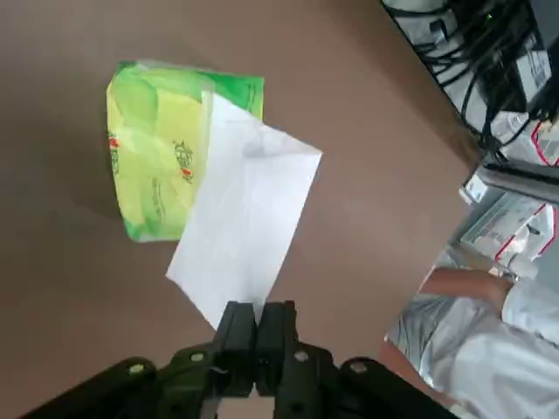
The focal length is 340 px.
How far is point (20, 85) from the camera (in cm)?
23.3
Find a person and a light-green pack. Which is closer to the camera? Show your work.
Person: at (489, 349), depth ≈ 86.9 cm
Light-green pack: at (153, 166), depth ≈ 23.7 cm
Depths: 23.7 < 86.9
Closer to the camera: light-green pack
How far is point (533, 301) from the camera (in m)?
0.822
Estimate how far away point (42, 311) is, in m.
0.286
